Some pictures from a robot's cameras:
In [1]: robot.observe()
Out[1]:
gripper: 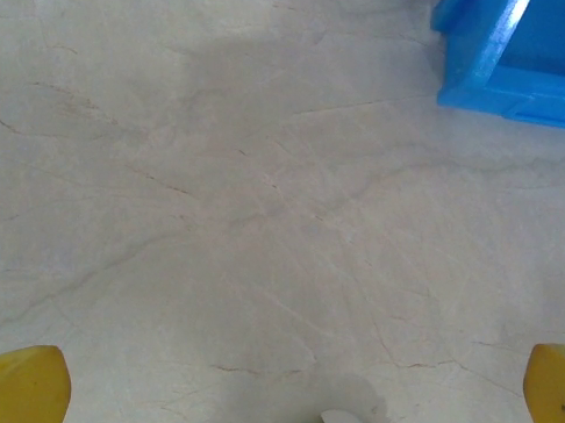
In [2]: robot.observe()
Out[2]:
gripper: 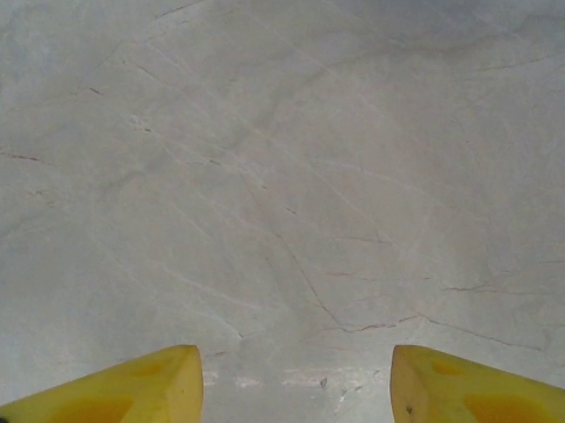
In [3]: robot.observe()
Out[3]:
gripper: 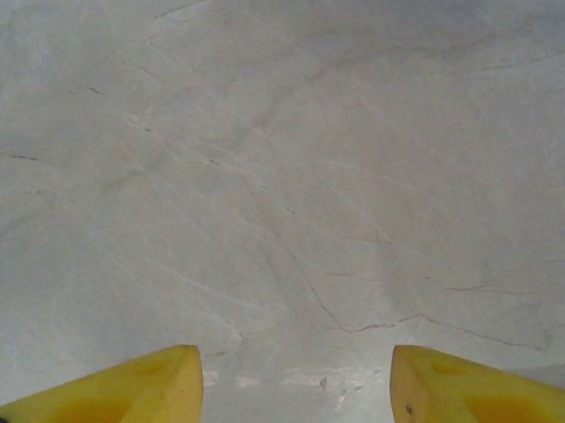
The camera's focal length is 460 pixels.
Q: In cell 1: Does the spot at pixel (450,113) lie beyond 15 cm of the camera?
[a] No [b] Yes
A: b
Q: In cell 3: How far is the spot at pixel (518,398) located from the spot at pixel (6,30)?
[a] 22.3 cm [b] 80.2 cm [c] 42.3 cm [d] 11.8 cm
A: a
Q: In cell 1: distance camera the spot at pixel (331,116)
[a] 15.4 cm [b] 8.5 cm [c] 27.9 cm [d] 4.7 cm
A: c
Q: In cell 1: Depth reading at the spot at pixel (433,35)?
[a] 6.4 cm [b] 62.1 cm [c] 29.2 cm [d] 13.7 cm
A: c
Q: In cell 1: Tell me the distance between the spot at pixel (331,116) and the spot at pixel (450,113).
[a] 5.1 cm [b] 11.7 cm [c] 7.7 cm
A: c
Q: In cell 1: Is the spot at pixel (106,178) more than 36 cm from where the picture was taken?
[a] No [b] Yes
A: a
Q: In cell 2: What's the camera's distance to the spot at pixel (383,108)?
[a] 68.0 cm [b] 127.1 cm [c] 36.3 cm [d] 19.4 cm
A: d
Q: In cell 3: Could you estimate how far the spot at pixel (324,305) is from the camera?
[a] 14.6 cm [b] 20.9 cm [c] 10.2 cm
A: b
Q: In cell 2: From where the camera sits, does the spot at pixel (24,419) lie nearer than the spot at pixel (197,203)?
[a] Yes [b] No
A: a
